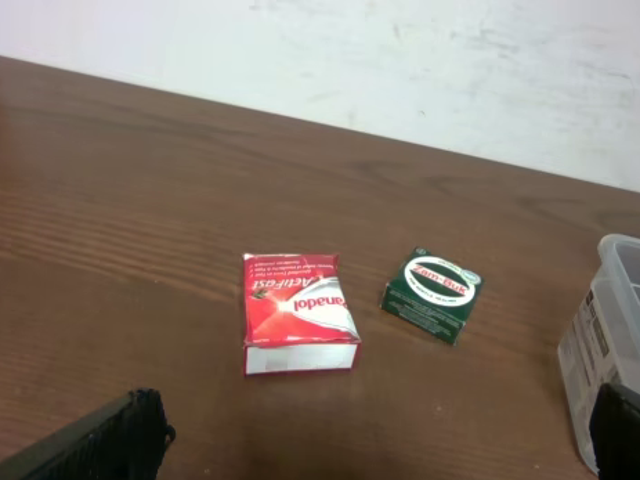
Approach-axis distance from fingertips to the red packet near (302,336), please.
The red packet near (302,336) is 14.6 cm ahead.
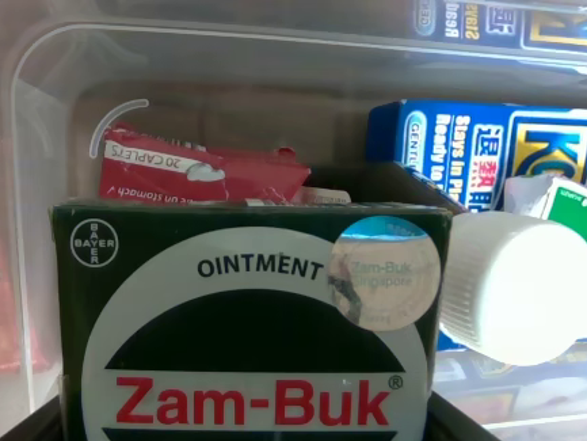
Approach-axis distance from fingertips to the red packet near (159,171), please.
The red packet near (159,171) is 6.6 cm ahead.
